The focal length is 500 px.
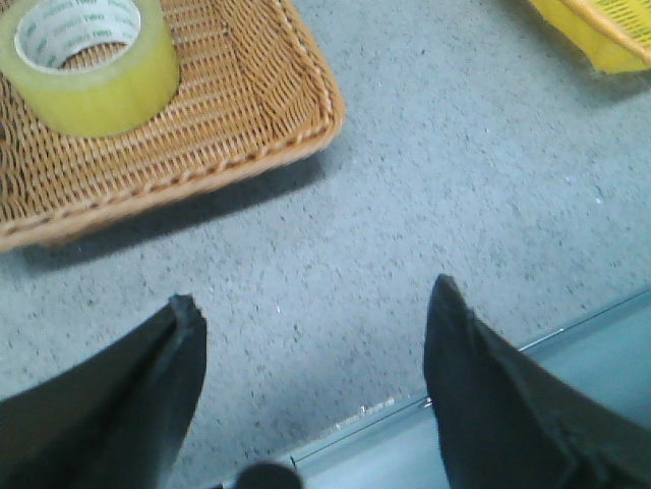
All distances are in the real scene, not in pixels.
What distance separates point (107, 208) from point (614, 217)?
0.33 metres

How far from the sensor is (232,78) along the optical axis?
38.5cm

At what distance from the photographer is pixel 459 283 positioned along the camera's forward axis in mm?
325

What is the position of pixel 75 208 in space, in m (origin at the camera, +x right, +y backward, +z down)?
(-0.133, -0.267, -0.007)

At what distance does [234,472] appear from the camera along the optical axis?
0.27 meters

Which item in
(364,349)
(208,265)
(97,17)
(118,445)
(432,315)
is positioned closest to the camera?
(118,445)

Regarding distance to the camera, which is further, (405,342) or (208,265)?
(208,265)

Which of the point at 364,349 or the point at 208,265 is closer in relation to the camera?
the point at 364,349

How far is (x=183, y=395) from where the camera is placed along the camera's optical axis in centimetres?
10.0

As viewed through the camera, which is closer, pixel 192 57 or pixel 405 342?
pixel 405 342

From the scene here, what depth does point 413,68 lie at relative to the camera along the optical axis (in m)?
0.41

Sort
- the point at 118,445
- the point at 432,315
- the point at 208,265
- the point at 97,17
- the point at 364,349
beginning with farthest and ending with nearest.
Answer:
the point at 97,17
the point at 208,265
the point at 364,349
the point at 432,315
the point at 118,445

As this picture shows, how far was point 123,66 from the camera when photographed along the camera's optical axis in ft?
1.05

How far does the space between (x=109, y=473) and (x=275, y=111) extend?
0.31 meters

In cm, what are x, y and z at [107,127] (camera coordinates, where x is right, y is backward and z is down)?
(-15.1, -34.6, -6.5)

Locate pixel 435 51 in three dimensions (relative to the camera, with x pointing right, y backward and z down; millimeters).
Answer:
(93, -424, -144)

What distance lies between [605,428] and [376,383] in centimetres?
23.6

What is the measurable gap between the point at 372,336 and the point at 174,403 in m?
0.22

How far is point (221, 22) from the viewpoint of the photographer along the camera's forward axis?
411 mm

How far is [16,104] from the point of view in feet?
1.22

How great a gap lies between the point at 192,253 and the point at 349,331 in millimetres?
115

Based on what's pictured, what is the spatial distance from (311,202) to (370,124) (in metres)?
0.08

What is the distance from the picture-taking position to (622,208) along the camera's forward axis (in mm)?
355
